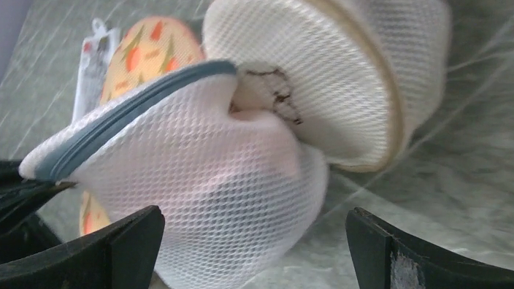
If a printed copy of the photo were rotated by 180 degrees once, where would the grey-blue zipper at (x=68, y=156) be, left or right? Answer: right
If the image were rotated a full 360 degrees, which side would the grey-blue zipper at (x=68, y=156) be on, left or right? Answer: left
